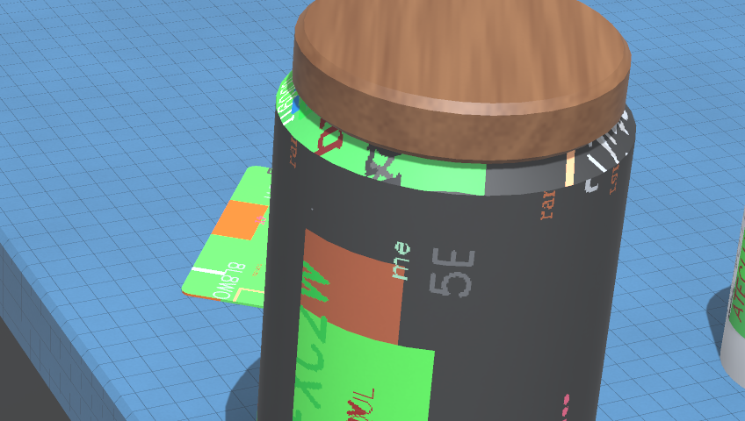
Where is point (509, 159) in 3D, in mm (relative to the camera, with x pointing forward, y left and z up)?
(518, -30, 11)

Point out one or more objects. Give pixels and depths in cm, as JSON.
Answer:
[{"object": "jar", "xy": [444, 211], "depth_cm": 51.9}]

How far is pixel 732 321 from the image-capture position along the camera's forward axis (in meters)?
0.669

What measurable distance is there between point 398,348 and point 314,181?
1.69 inches

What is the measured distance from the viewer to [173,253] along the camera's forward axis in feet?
2.335

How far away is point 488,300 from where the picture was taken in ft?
1.742

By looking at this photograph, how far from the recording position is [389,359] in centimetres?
54.0

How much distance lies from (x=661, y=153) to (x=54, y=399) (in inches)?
15.13

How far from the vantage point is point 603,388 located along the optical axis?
66.2cm

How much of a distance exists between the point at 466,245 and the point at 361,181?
0.027m

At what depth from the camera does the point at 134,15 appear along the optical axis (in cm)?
86.5

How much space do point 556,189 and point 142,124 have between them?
291 millimetres

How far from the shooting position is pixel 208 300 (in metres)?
0.689

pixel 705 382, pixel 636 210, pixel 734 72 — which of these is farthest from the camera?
pixel 734 72

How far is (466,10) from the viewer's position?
556mm

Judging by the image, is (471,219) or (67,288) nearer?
(471,219)

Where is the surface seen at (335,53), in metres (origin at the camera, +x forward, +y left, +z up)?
(0.529, 0.008, 0.035)
